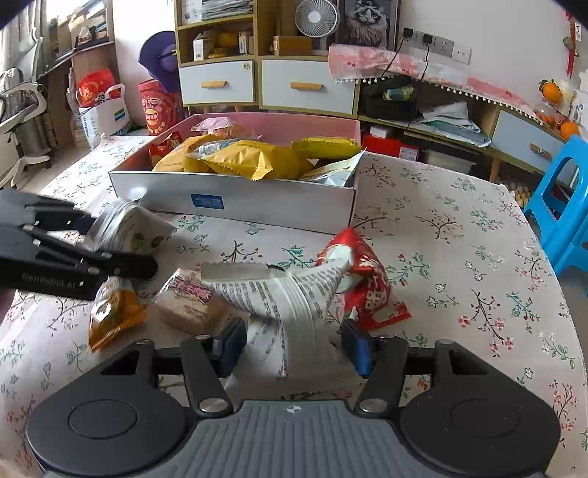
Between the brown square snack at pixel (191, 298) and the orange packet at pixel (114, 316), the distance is 57 millimeters.
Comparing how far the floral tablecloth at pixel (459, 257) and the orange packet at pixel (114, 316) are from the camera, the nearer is the orange packet.
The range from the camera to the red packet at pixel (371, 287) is 157 millimeters.
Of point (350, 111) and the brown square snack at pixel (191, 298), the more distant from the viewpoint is point (350, 111).
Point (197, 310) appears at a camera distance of 148 millimeters.
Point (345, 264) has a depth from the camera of 151 millimeters.
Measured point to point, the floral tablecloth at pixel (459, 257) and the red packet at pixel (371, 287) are 121 millimeters apart.
